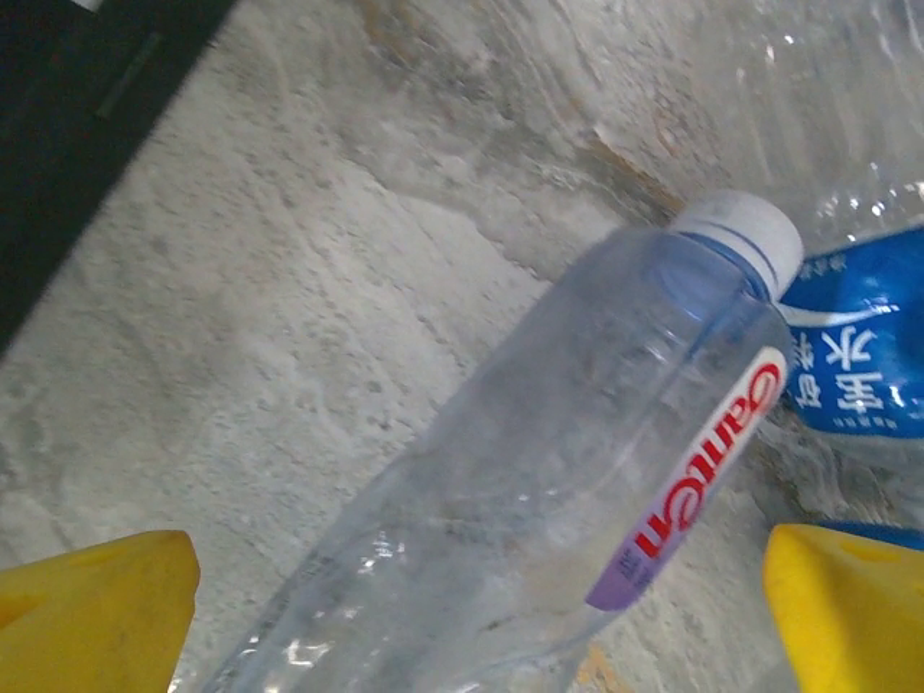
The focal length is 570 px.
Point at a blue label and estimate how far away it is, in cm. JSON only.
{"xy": [852, 306], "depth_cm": 13.1}
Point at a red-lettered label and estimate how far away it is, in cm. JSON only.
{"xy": [659, 533], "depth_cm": 10.4}
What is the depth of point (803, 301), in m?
0.141
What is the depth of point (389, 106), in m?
0.156
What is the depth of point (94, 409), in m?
0.130
